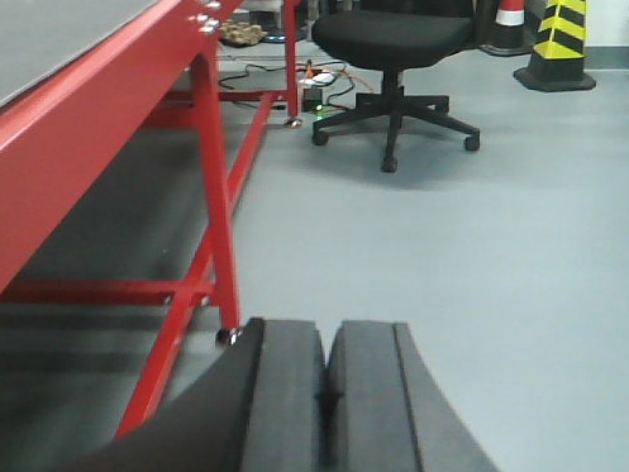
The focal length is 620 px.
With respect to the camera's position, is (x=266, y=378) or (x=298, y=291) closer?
(x=266, y=378)

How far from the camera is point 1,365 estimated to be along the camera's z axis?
1420 mm

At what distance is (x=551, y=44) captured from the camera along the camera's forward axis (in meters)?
2.840

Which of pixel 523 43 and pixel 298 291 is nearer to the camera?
pixel 298 291

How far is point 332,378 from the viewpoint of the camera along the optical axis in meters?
0.108

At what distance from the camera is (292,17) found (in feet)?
7.872

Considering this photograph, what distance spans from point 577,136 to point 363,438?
258.3 cm

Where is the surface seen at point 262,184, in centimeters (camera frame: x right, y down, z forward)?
(-17.7, -17.8, 213.4)

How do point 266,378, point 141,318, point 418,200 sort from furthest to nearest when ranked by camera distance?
point 418,200 → point 141,318 → point 266,378

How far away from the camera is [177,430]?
0.290 ft

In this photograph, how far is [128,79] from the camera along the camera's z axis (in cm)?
68.6

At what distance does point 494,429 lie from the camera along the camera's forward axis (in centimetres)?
122.3

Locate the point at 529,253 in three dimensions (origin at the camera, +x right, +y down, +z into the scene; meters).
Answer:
(0.593, 0.048, 1.738)

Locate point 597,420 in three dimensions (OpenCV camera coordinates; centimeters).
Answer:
(55.2, 36.0, 123.8)

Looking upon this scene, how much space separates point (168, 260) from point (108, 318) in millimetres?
245

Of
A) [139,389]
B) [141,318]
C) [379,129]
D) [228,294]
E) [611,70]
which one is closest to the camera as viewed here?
[139,389]

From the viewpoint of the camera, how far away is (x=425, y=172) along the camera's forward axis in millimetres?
2192

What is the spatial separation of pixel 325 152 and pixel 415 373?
2.266 meters

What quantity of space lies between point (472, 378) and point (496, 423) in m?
0.120

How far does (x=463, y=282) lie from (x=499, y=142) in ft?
3.150

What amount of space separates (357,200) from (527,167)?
64.4 centimetres

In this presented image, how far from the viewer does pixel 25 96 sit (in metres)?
0.545

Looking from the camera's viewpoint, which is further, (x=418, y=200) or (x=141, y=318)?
(x=418, y=200)
